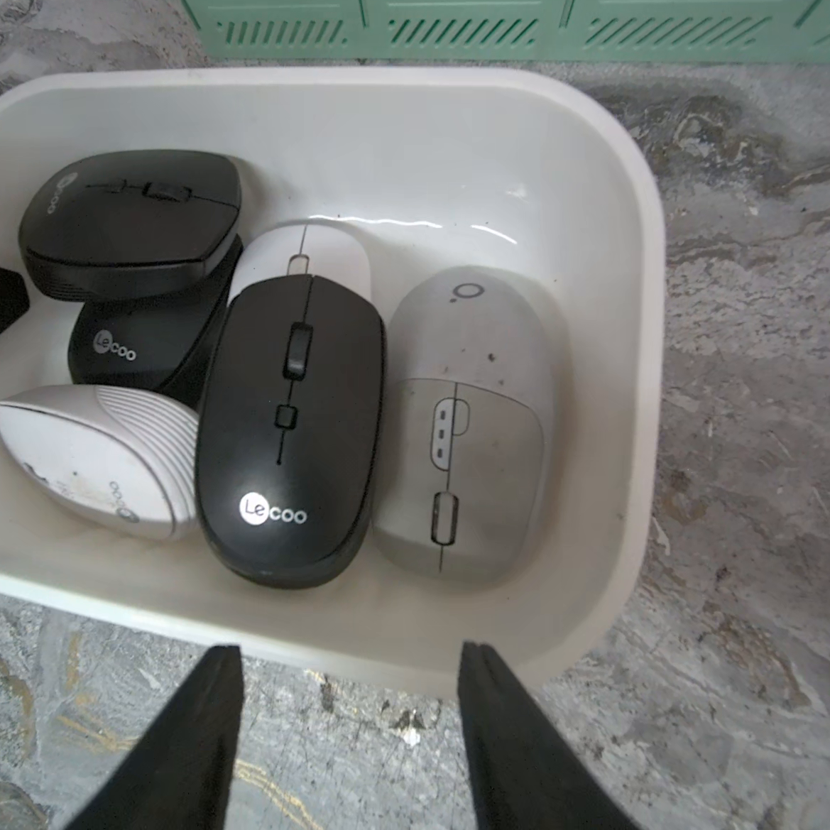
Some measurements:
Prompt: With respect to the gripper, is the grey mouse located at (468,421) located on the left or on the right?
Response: Right

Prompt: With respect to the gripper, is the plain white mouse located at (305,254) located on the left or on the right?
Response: Left

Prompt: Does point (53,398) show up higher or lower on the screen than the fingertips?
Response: Higher

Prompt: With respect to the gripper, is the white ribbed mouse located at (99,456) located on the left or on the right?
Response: Left

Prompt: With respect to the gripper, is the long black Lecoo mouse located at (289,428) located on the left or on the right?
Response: Left

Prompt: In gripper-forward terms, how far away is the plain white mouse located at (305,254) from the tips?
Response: 12.7 cm

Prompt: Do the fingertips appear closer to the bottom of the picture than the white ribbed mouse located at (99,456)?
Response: Yes

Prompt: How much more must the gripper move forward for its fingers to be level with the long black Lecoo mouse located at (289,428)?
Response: 6.8 cm

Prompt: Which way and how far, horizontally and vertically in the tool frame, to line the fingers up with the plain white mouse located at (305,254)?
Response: Left: 2.5 cm, up: 5.2 cm

